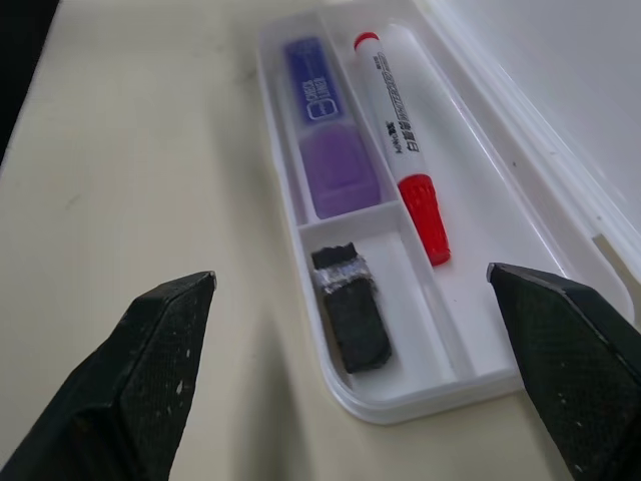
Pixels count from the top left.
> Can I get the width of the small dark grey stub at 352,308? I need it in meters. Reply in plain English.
The physical width of the small dark grey stub at 352,308 comes out to 0.017 meters.
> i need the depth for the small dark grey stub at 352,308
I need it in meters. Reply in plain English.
The small dark grey stub at 352,308 lies at roughly 0.130 meters from the camera.
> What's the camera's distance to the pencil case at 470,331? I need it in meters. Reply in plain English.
The pencil case at 470,331 has a depth from the camera of 0.126 meters.
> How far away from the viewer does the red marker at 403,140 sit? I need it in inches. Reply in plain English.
The red marker at 403,140 appears at a camera distance of 6.3 inches.
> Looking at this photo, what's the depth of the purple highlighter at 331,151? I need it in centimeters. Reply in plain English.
The camera is separated from the purple highlighter at 331,151 by 16.2 centimeters.
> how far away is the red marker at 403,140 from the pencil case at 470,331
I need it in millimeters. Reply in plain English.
Measured point to point, the pencil case at 470,331 and the red marker at 403,140 are 79 millimeters apart.
